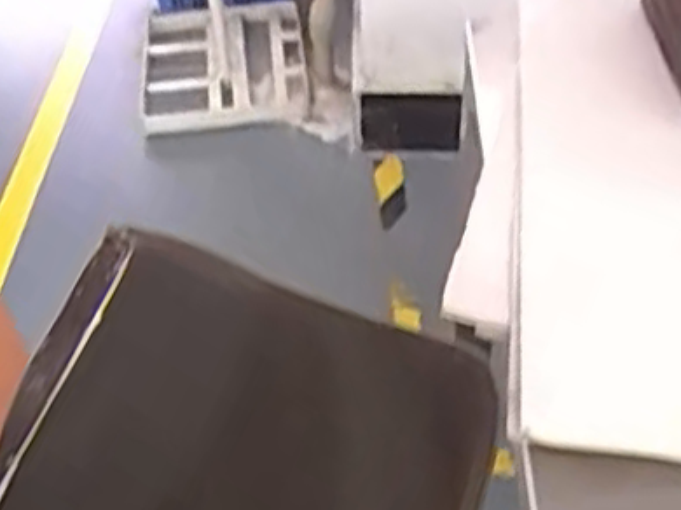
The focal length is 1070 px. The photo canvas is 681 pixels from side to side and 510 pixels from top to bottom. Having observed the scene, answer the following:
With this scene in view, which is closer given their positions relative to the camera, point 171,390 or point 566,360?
point 171,390

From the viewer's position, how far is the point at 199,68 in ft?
6.206

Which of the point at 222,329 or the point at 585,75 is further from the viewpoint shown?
the point at 585,75

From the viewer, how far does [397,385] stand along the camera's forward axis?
32.4 centimetres

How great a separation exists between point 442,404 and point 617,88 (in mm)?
312

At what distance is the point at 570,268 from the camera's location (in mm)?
577

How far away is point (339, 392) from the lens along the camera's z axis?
1.096 feet

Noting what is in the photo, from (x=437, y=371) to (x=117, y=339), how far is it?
0.363 ft

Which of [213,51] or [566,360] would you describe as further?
[213,51]

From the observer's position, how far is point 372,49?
5.542 ft

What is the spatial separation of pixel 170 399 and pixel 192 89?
156.8 centimetres

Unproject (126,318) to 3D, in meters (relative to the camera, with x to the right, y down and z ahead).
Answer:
(-0.072, 0.021, 0.357)

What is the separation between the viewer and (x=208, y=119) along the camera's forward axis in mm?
1835

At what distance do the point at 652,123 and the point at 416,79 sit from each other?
1.093m

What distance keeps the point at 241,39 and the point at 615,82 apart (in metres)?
1.483

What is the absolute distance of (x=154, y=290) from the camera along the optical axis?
356mm

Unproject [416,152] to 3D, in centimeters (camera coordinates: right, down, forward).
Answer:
(11.8, -15.8, 167.0)

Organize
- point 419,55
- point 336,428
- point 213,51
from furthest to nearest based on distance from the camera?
point 213,51 > point 419,55 > point 336,428

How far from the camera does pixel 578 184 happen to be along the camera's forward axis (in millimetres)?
568

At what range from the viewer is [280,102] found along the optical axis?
1.835 meters

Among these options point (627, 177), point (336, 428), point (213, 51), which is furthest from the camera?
point (213, 51)

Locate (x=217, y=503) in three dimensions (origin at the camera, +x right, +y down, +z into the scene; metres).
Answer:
(-0.039, 0.079, 0.336)

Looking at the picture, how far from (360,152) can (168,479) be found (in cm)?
141.5
